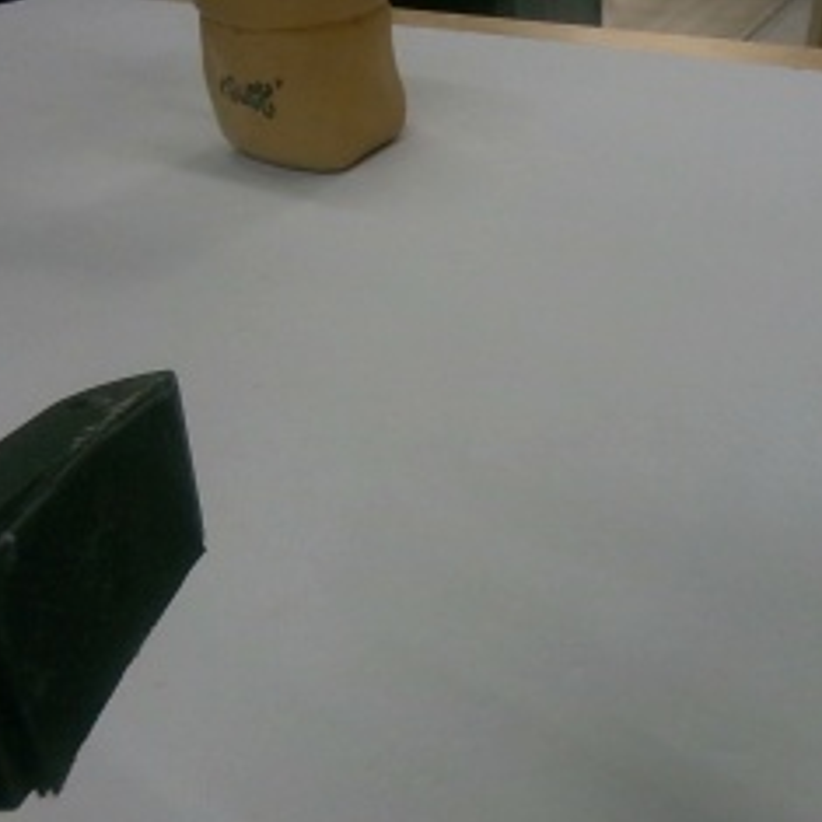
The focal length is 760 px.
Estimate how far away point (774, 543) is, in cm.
16.3
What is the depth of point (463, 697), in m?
0.145
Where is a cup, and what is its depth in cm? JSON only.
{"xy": [302, 78], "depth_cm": 29.8}
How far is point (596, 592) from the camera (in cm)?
15.9
